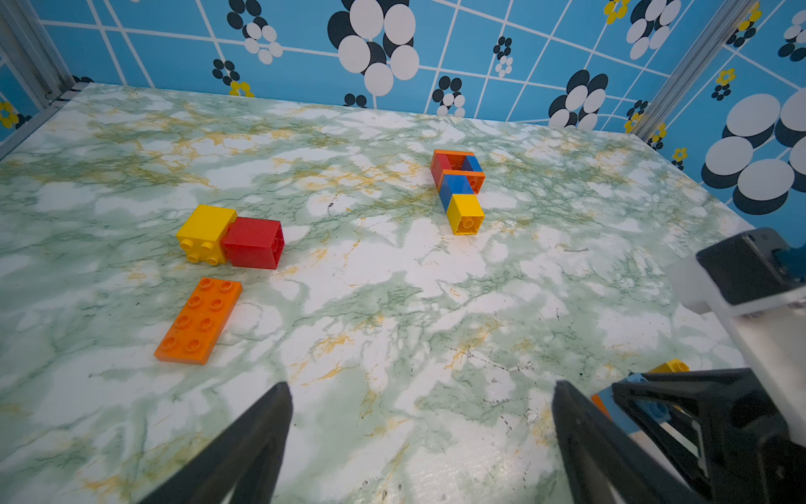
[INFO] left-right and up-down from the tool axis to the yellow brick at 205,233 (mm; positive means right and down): [-188, 23]
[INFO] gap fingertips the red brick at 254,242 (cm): 22
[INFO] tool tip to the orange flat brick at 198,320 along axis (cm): 11
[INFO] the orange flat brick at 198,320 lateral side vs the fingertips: left
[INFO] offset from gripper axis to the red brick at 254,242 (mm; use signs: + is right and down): [-147, 32]
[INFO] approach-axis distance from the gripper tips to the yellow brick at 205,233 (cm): 16
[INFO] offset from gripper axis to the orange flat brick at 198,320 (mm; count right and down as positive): [-172, 68]
